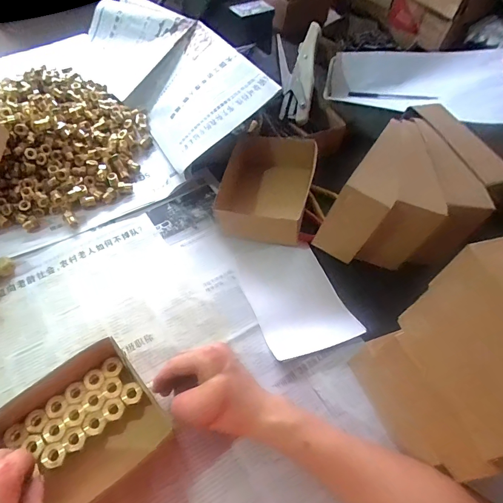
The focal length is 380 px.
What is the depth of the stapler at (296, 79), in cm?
65.1
